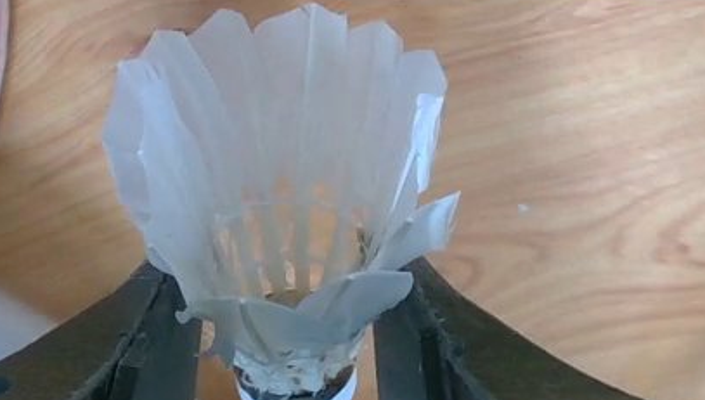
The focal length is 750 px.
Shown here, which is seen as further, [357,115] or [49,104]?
[49,104]

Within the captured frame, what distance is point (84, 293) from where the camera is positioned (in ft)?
0.683

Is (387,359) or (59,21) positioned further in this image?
(59,21)

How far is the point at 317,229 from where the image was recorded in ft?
0.414

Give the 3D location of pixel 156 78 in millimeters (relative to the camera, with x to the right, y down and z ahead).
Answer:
(-33, -20, 123)

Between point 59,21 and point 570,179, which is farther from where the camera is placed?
point 570,179

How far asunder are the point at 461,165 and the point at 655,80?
5.2cm

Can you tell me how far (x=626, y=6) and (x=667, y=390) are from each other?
113mm

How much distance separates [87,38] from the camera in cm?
18.1

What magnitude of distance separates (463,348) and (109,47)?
5.14 inches

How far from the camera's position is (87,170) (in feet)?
0.637

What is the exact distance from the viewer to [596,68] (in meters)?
0.190

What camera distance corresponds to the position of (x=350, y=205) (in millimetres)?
122

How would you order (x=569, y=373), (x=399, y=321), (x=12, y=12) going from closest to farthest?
1. (x=569, y=373)
2. (x=399, y=321)
3. (x=12, y=12)

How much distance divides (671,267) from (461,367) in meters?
0.148

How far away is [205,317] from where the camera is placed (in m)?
0.118

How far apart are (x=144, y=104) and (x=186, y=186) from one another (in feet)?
0.051

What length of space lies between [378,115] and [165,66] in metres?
0.037

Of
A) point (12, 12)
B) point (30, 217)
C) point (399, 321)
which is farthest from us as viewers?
point (30, 217)

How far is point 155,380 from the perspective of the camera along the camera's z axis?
3.47 inches

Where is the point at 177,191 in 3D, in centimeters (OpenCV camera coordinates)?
(-3.0, -0.2, 12.6)

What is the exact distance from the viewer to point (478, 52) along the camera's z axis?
18.8 centimetres

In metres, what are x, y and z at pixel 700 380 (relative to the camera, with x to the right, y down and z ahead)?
(0.099, 0.051, 0.225)
